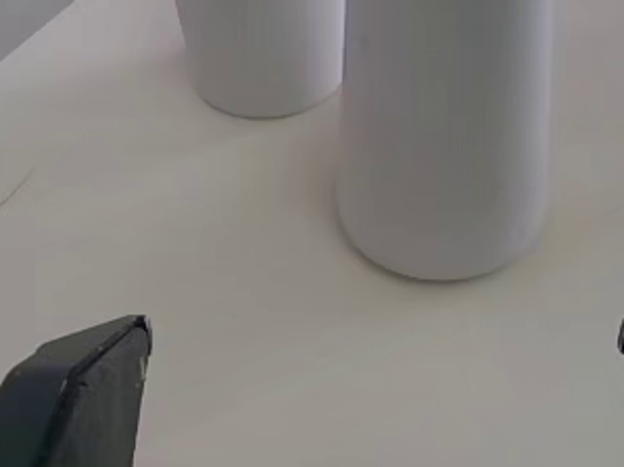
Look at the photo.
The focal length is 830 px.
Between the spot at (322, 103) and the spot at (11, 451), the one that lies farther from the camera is the spot at (322, 103).
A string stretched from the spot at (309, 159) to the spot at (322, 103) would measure 38 mm.
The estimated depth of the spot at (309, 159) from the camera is 356 mm.
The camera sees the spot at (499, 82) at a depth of 247 mm.
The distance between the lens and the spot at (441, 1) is 228 mm.
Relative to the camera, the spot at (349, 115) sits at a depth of 278 mm.
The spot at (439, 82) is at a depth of 245 mm.
